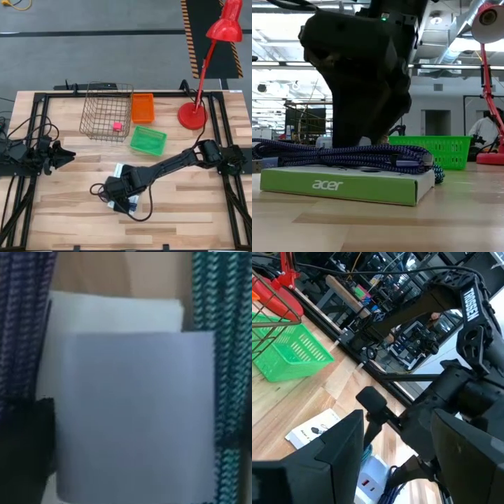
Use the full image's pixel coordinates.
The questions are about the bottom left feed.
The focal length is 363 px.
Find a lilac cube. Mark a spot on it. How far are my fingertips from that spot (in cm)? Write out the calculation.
Where the fingertips would meet: at (153, 410), depth ~ 10.9 cm
Lilac cube: at (134, 415), depth ~ 9.4 cm
Forward = object depth - fingertip depth = 9.4 - 10.9 = -1.5 cm
Right of the fingertips ~ -0.6 cm
Down from the fingertips ~ -0.1 cm
Total distance = sqrt(forward**2 + right**2 + down**2) = sqrt((-1.5)**2 + (-0.6)**2 + (-0.1)**2) = 1.6 cm
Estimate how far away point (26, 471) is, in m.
0.081
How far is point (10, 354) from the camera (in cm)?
10.8
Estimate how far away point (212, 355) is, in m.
0.100
